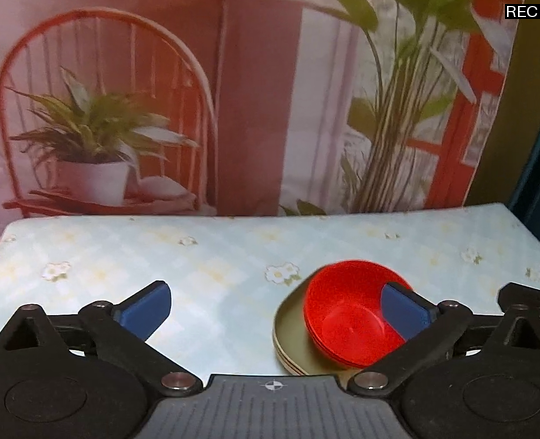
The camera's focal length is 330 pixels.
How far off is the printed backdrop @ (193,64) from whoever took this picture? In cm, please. 41.6 cm
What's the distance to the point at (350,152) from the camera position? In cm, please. 52.9 cm
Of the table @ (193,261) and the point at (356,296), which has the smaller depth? the point at (356,296)
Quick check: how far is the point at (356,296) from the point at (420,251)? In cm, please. 19.6 cm
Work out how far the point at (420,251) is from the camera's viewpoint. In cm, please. 46.8 cm
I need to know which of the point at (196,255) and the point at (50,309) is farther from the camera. the point at (196,255)
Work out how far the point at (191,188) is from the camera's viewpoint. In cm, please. 55.3 cm
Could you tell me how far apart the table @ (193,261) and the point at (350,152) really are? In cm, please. 30.7 cm
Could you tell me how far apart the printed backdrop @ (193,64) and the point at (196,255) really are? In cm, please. 26.6 cm
